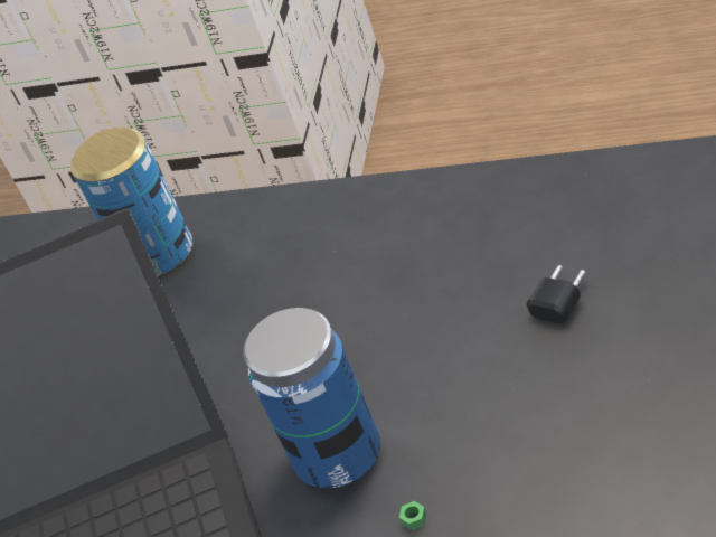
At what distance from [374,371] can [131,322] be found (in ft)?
0.61

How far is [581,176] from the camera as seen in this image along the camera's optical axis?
3.874ft

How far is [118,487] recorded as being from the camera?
1.06m

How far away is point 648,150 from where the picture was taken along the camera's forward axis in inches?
46.49

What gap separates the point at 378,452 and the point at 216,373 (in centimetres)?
17.5

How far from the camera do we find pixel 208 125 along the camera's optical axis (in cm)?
229.6

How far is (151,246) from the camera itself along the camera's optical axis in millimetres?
1209

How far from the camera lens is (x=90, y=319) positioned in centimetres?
104.6

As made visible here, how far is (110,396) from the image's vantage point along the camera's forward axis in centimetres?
105.3

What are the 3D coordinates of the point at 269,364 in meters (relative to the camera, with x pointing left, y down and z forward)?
(0.058, 0.063, 0.943)

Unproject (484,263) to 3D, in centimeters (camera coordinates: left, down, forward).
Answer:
(-10.1, -0.4, 113.9)

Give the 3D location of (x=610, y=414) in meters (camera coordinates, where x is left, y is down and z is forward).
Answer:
(-0.175, 0.101, 0.999)

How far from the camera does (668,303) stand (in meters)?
1.06

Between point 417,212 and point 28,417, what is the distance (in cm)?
36.6

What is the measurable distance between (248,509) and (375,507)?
90mm

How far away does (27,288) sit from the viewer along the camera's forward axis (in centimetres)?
103.9
